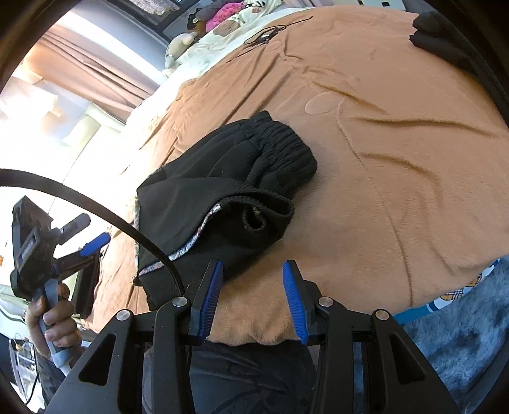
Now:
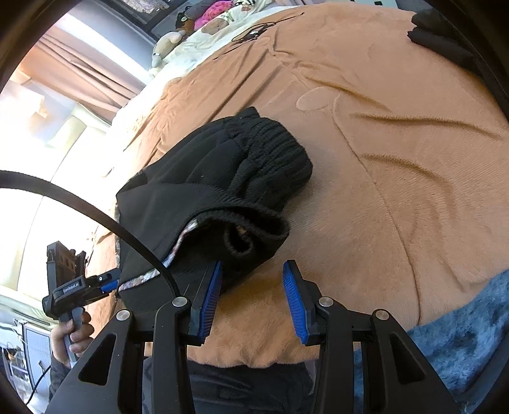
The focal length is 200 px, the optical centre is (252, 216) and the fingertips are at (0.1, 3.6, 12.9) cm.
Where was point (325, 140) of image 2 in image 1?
[328, 141]
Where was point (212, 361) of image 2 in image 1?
[224, 338]
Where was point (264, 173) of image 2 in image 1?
[275, 169]
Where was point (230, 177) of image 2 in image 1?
[247, 172]
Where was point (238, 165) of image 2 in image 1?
[253, 162]
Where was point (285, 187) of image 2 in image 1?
[293, 181]
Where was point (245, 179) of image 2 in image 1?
[259, 173]
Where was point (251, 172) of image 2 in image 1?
[264, 167]
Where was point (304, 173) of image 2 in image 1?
[308, 169]
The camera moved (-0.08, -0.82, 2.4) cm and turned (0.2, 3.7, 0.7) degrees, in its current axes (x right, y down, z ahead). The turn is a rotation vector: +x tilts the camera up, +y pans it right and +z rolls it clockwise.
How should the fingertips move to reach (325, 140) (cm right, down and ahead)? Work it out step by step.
Match in image 1: (328, 141)
Lens distortion: too large to triangulate
Depth ≈ 15.7 cm
Right of the camera ≈ 6.3 cm
Down from the camera ≈ -6.6 cm
Offset = (right, down, depth) - fingertips = (6.3, -6.6, 15.7) - (0.1, 3.6, 12.9) = (6.2, -10.2, 2.8) cm
Between the fingers? no
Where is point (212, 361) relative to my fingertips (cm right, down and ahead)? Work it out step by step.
Match in image 1: (224, 338)
Lens distortion: too large to triangulate
Depth ≈ 13.8 cm
Right of the camera ≈ -3.5 cm
Down from the camera ≈ 12.7 cm
Offset = (right, down, depth) - fingertips = (-3.5, 12.7, 13.8) - (0.1, 3.6, 12.9) = (-3.6, 9.1, 0.9) cm
Between the fingers? no
